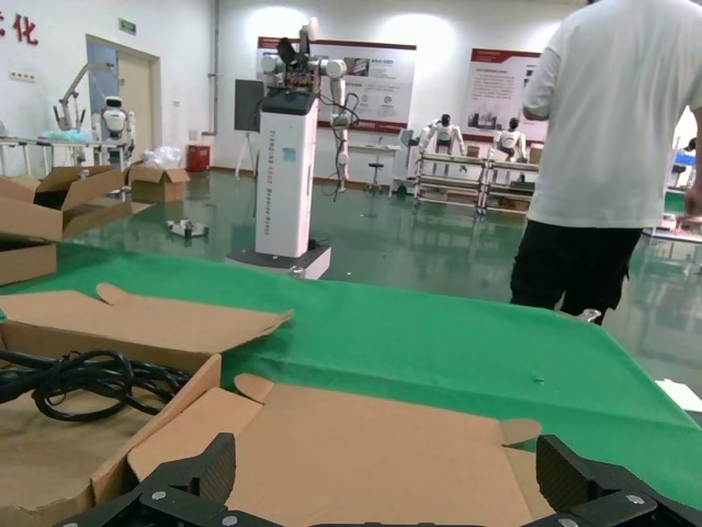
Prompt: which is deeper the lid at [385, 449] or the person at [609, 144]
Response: The person.

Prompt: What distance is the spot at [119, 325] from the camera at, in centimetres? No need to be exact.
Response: Looks like 50 centimetres.

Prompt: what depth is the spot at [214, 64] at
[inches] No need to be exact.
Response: Estimated at 285 inches.

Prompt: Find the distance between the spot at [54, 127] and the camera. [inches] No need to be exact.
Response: Around 204 inches.

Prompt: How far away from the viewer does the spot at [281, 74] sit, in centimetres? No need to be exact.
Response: The spot at [281, 74] sits about 259 centimetres away.

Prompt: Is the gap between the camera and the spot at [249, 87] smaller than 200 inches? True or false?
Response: False.

